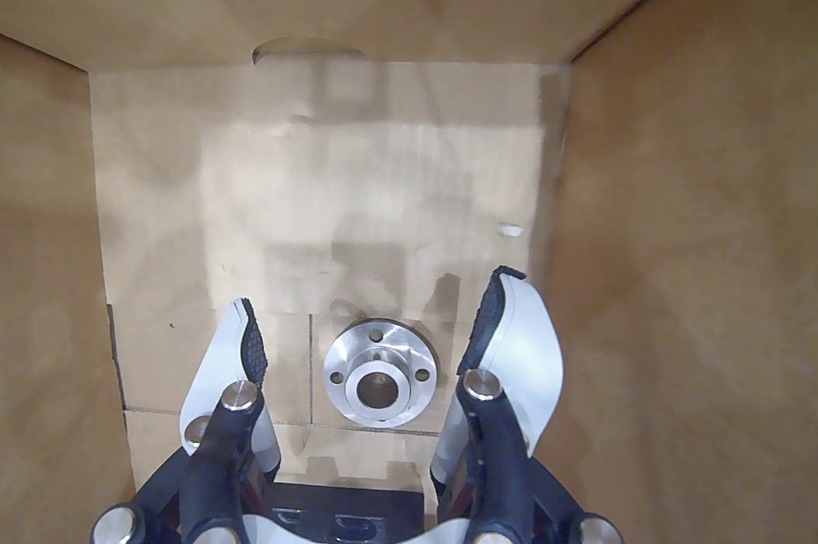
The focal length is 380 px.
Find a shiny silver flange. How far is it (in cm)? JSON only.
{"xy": [378, 367], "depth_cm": 17.3}
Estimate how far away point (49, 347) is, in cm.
16.9
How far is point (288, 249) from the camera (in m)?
0.185
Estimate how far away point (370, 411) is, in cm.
17.7
